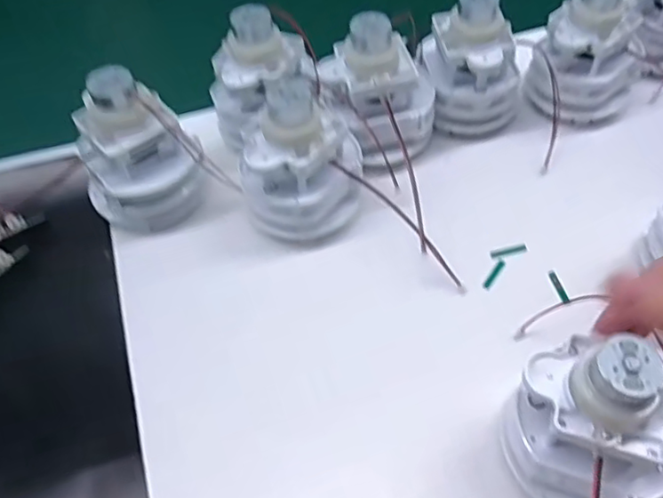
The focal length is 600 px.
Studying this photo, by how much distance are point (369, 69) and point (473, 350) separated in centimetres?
16.8

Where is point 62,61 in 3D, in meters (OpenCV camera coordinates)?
(-0.728, -0.507, 1.670)

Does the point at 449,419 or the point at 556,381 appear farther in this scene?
the point at 449,419

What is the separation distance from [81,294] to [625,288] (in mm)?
276

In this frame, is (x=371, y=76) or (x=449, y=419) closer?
(x=449, y=419)

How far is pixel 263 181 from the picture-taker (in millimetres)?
335

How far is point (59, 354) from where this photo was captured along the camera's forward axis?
32.0cm

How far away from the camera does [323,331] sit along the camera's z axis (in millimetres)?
330

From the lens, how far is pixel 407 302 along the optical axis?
33.5cm

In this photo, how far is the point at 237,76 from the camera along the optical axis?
360 millimetres

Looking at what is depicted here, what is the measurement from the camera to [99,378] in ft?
1.014

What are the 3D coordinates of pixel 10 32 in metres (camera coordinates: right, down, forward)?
(-0.807, -0.544, 1.554)

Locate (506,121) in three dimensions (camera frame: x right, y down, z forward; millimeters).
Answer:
(118, -86, 403)

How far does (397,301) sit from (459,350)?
4.4 cm

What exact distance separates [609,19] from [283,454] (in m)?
0.314

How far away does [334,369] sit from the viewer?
1.035 feet

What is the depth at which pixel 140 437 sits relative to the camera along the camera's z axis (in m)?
0.292

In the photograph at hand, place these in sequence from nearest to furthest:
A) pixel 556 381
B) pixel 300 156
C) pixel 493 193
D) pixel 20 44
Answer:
pixel 556 381
pixel 300 156
pixel 493 193
pixel 20 44

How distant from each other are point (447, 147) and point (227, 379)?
204 mm

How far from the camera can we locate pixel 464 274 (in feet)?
1.109

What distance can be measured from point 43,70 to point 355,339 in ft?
5.364

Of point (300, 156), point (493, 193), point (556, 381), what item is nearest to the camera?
point (556, 381)

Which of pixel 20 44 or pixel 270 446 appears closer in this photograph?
pixel 270 446
